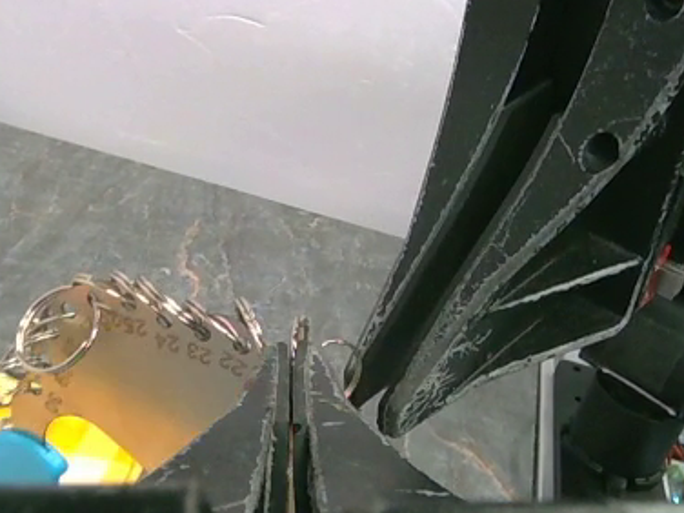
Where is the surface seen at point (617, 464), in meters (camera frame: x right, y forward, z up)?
(0.177, 0.463, -0.134)

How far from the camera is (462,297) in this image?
6.71 inches

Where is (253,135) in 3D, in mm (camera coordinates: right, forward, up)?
(-97, 775, 131)

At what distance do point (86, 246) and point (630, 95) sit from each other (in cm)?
54.1

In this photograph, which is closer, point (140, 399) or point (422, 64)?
point (140, 399)

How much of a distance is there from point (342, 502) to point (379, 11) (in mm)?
673

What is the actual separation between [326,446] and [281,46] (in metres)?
0.682

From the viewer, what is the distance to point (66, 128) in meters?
0.828

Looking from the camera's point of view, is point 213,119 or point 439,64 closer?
point 439,64

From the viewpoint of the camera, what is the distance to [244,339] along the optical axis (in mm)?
157

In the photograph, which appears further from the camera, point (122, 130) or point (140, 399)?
point (122, 130)

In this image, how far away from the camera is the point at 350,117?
0.743 m

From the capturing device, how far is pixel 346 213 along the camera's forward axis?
2.588 ft

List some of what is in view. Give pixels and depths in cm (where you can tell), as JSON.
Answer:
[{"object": "rings", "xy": [170, 311]}, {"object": "blue tag", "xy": [20, 457], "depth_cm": 17.7}]

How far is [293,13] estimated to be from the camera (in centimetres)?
71.2

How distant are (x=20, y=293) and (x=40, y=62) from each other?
1.242 ft

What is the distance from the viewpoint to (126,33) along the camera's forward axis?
0.762m

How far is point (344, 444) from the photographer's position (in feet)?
0.307
